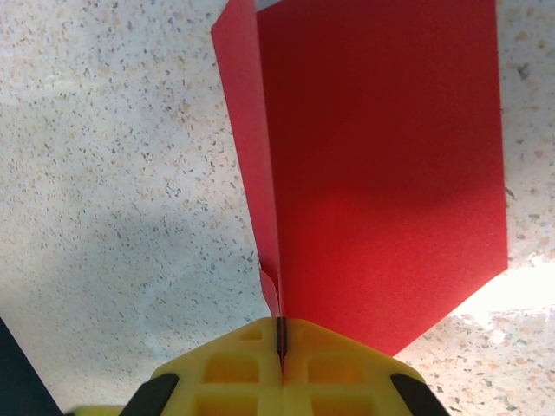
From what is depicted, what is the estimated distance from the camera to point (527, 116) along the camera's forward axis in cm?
9.1

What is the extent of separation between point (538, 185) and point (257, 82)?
0.300ft

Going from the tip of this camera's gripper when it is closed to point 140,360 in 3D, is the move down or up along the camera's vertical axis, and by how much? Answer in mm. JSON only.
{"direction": "down", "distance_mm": 95}

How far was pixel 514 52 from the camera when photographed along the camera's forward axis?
0.09m

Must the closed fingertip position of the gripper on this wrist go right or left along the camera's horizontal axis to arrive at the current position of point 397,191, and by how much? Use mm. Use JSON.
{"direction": "right", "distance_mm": 36}

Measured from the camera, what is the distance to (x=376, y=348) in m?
0.14

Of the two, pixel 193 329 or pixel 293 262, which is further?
pixel 193 329

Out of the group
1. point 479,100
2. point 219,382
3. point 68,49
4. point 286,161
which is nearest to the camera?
point 219,382

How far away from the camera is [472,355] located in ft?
0.41

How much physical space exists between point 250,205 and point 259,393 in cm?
10.5

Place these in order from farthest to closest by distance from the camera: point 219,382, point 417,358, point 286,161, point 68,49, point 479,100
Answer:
point 68,49
point 417,358
point 286,161
point 479,100
point 219,382

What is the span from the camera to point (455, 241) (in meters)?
0.11

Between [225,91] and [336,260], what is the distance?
8.1cm

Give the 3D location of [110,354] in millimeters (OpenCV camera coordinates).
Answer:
(-164, 140, 327)

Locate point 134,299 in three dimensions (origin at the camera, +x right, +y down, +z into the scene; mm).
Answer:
(-108, 66, 254)

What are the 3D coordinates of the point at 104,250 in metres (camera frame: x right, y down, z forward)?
(-0.130, 0.029, 0.251)

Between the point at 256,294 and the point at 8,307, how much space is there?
483 mm

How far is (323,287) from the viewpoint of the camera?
13.4cm

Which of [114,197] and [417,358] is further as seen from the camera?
[114,197]

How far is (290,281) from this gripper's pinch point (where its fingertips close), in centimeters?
4.6

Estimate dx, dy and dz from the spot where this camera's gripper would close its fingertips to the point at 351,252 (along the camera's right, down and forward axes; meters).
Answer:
(0.025, -0.020, 0.029)

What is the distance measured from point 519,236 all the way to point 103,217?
23.5 cm

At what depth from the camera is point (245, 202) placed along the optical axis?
157mm

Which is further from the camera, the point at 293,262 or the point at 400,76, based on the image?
the point at 293,262

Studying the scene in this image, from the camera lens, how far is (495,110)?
9.2cm

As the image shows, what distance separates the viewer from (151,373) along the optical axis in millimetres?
291

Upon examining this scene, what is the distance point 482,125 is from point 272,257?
0.305 ft
